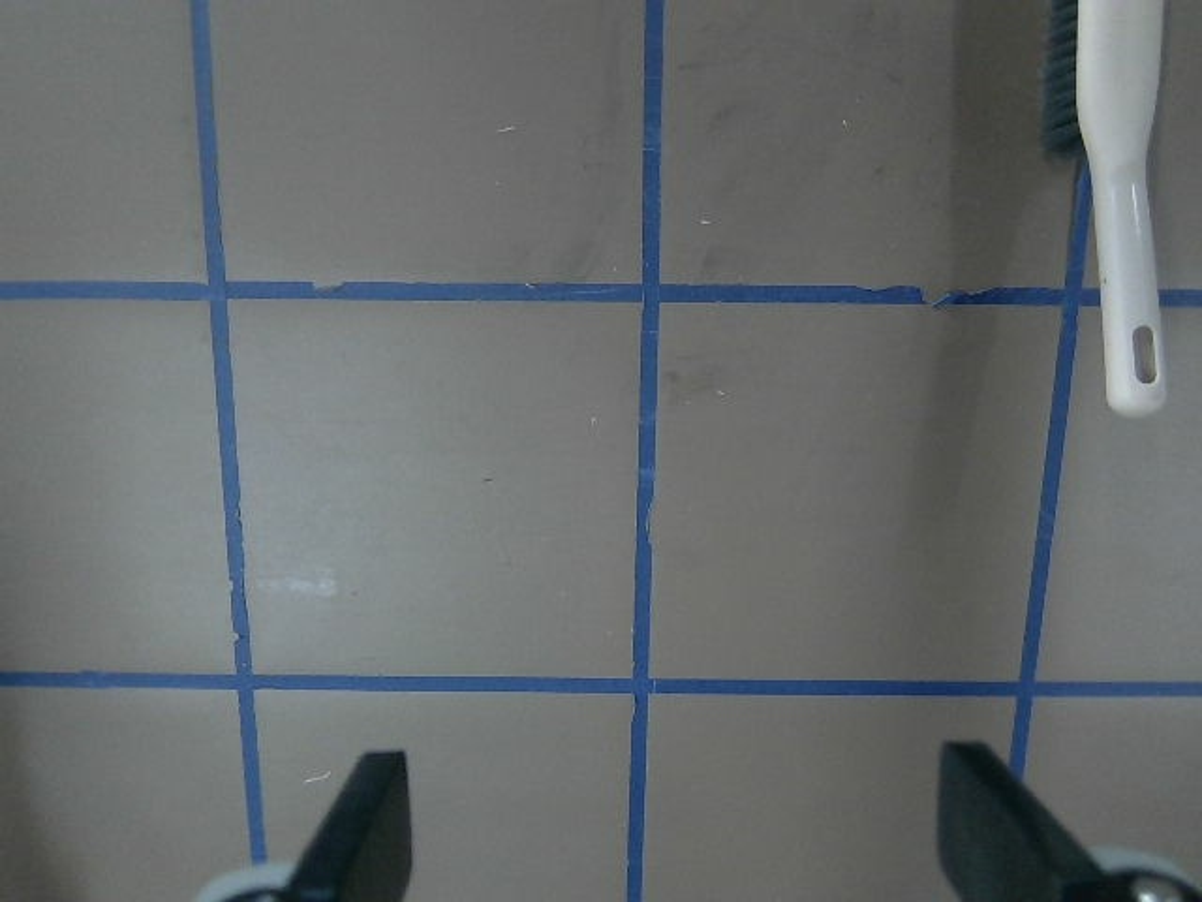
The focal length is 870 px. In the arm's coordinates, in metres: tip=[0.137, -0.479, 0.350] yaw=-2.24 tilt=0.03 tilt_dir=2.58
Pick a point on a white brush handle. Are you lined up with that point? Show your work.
White brush handle: at (1120, 32)
Spot straight below the gripper: (628, 471)
Offset right in the image ≈ 0.237 m
Offset up in the image ≈ 0.217 m
Image right, in the arm's axes = (cos(yaw), sin(yaw)) = (cos(-2.24), sin(-2.24)) = (-0.620, -0.784)
Image up, in the arm's axes = (-sin(yaw), cos(yaw)) = (0.784, -0.620)
Move = offset right · image right + offset up · image up = 0.237 · (-0.620, -0.784) + 0.217 · (0.784, -0.620) = (0.023, -0.320) m
New position = tip + move = (0.137, -0.479) + (0.023, -0.320) = (0.160, -0.799) m
Length of the move = √(0.023² + (-0.320)²) = 0.321 m
Lined up (within 0.02 m)? 0.321 ≥ 0.02, so no
